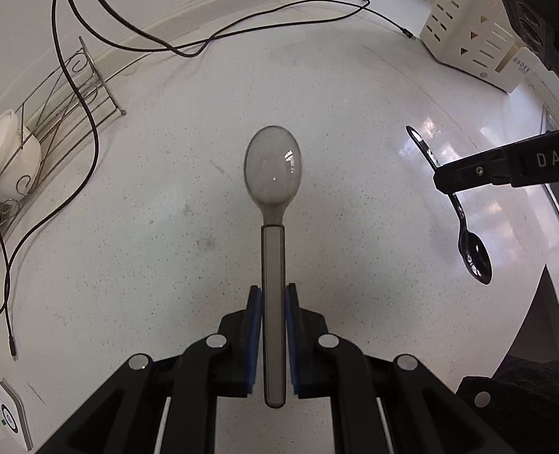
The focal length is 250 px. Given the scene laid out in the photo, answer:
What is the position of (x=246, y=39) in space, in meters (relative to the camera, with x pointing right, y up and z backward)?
(-0.041, 0.241, -0.253)

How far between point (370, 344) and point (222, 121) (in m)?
0.226

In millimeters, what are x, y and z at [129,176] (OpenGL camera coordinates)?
(-137, 47, -197)

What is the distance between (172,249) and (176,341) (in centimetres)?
7.0

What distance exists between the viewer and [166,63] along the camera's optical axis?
24.0 cm

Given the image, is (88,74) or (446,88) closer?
(88,74)

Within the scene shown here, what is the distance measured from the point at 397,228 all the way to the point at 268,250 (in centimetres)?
12.3

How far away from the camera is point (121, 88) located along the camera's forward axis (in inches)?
9.05

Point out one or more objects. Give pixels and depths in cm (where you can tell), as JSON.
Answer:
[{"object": "grey spoon", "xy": [272, 205], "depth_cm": 13.3}, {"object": "cream holder", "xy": [468, 37]}]

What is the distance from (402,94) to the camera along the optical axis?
23.5 cm

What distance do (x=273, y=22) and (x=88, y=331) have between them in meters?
0.425

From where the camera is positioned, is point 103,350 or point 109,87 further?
point 109,87

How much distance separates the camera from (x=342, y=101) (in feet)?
0.740

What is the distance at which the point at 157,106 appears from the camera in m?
0.219

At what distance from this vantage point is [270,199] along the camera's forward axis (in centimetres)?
13.2

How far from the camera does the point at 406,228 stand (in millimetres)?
191

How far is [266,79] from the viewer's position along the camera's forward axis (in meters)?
0.231

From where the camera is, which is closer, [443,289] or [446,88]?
[443,289]
